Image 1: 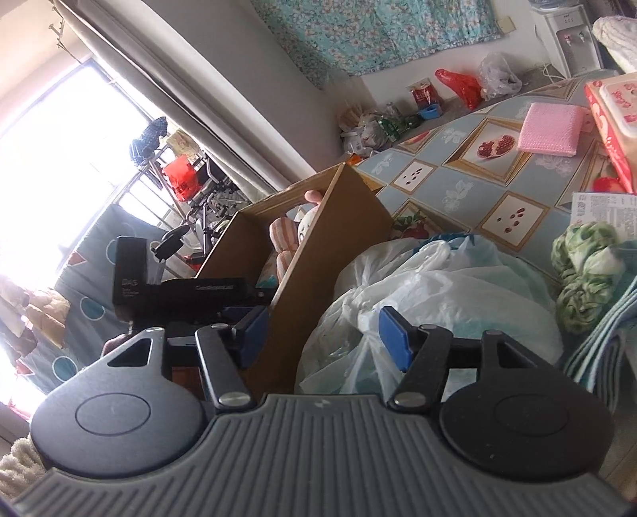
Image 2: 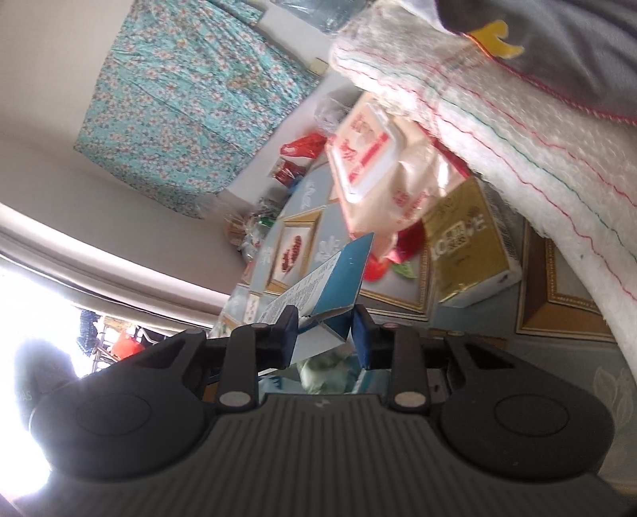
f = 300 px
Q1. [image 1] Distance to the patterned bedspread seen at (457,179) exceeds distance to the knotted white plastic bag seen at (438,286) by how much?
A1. Roughly 0.219 meters.

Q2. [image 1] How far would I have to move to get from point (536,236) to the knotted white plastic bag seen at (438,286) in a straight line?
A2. It's about 0.170 meters.

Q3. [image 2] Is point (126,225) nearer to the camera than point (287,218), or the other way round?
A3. Should be point (287,218).

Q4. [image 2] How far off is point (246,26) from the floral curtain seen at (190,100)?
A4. Estimated: 0.523 meters.

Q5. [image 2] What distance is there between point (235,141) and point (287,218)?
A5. Roughly 1.323 meters in a straight line.

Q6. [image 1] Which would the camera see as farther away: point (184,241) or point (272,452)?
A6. Point (184,241) is further.

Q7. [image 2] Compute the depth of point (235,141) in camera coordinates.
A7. It's roughly 1.653 meters from the lens.

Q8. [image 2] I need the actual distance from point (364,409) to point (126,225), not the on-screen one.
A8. I'd say 1.904 meters.

